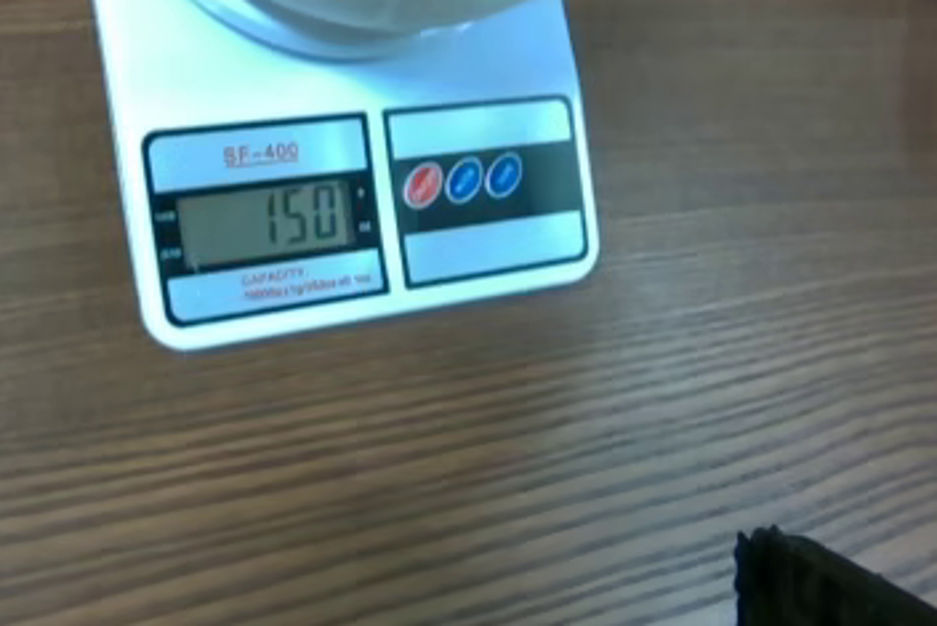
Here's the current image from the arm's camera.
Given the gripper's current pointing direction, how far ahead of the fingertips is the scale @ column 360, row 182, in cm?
17.7 cm
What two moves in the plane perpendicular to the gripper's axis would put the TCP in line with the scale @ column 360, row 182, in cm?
0.1 cm right / 2.1 cm down
